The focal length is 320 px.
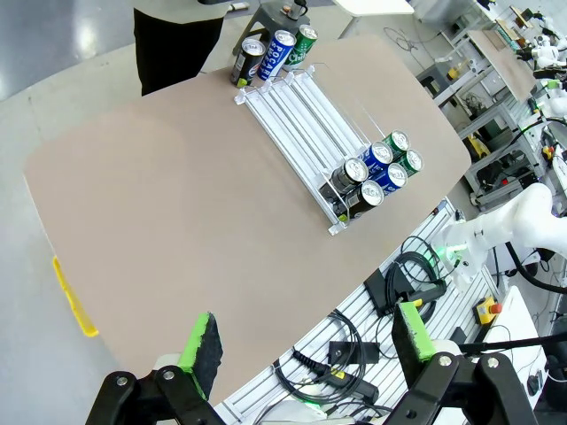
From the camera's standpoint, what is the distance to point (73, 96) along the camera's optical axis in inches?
54.55

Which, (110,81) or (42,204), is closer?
(42,204)

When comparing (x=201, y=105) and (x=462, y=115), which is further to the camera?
(x=462, y=115)

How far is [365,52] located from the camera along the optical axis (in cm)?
95.2

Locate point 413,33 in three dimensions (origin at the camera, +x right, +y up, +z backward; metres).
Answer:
(1.418, 1.993, -2.886)

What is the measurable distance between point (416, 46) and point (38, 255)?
3.553 meters

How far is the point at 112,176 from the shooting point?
21.39 inches

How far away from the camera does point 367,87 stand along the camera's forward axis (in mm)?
887

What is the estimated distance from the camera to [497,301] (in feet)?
3.472

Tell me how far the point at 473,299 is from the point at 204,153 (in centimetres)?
102.8

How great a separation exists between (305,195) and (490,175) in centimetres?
232.6

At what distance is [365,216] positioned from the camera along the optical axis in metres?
0.733

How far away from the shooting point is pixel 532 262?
2288 mm

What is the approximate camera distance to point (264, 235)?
624mm

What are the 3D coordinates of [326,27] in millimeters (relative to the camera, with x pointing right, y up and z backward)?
(368, 1584, -2355)

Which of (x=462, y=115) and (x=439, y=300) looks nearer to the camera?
(x=439, y=300)

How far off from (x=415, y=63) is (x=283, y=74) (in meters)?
2.518

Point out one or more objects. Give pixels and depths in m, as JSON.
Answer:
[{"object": "table", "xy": [177, 194], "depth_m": 0.583}]
